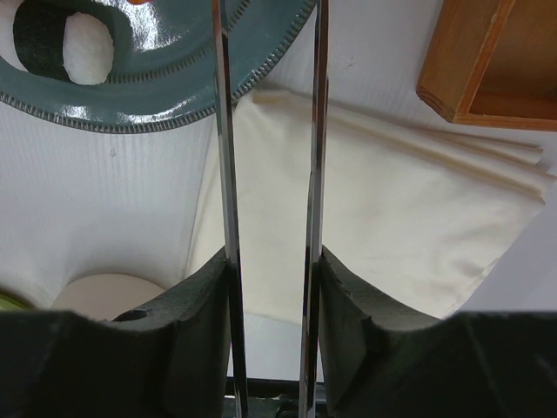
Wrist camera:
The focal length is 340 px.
(1) Someone wants to drag the grey-blue plate @ (159, 86) to the black-and-white roll @ (50, 41). Do they drag it right or left in the picture?
Solution: left
(2) Is a 10 centimeters forward movement of the gripper going to undershoot the cream cloth @ (424, 209) with the fingertips? (Y/N)
Solution: N
(3) The grey-blue plate @ (159, 86): which way does the cream cloth @ (424, 209) have to move to get there, right or left?
Solution: left
(4) camera-relative depth of the black-and-white roll @ (50, 41) versus the cream cloth @ (424, 209): farther or closer?
Solution: closer
